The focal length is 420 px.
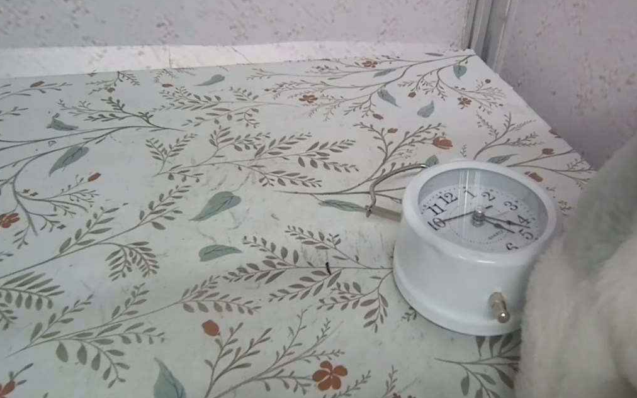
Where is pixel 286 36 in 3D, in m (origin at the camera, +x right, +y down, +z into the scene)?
(-0.031, -0.172, 0.501)

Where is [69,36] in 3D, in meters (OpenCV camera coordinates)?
(-0.235, -0.147, 0.469)

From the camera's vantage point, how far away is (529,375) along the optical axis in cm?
15.7

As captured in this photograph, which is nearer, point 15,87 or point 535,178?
point 535,178

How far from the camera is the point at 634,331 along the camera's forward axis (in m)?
0.111

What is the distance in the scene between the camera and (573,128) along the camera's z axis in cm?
34.6

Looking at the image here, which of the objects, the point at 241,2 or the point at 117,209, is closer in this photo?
the point at 117,209

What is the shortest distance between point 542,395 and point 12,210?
1.049ft

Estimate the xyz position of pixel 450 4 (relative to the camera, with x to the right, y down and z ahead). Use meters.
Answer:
(0.166, -0.223, 0.506)

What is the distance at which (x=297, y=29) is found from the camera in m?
0.498

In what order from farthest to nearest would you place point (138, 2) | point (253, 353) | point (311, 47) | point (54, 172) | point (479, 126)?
point (311, 47), point (138, 2), point (479, 126), point (54, 172), point (253, 353)

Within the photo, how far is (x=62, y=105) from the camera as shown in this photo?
39.9 centimetres

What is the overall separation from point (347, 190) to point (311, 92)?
145 mm

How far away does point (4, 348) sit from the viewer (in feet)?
0.744

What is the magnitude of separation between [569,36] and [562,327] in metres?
0.307

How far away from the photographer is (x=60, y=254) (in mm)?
271

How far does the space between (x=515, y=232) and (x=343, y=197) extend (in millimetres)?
128

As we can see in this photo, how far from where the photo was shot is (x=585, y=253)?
131 mm

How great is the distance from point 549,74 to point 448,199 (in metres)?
0.229

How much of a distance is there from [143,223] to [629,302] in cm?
26.7

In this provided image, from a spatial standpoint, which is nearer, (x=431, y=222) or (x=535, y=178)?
(x=431, y=222)

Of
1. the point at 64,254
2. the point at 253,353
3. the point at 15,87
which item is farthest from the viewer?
the point at 15,87

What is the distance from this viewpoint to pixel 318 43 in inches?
19.90
